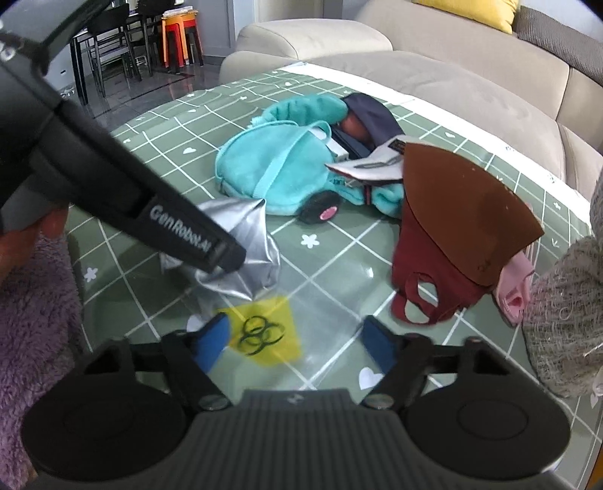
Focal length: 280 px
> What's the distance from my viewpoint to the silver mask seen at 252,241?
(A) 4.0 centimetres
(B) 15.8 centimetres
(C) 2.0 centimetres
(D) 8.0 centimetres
(B) 15.8 centimetres
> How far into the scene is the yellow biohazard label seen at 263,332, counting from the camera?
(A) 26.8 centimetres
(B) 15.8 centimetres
(B) 15.8 centimetres
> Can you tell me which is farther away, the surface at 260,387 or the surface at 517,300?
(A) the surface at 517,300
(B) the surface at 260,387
(A) the surface at 517,300
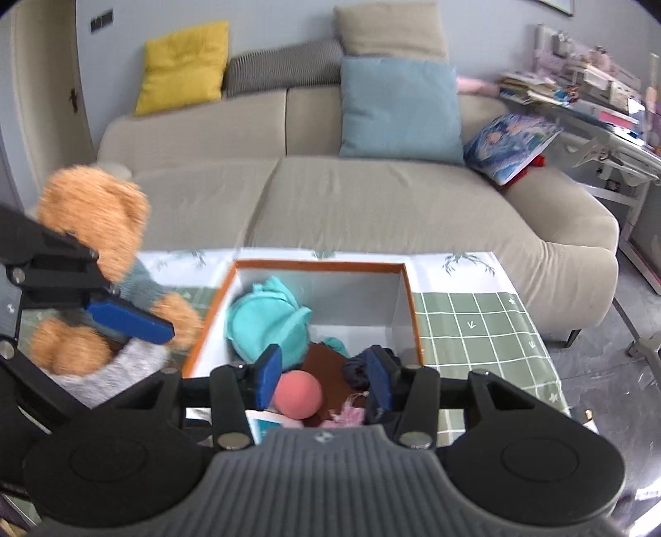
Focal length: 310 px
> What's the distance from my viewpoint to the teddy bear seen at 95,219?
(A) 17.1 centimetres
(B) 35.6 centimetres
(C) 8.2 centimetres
(A) 17.1 centimetres
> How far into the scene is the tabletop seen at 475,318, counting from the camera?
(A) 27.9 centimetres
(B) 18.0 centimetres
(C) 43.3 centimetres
(C) 43.3 centimetres
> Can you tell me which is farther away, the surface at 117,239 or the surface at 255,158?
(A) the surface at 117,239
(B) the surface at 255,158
(B) the surface at 255,158
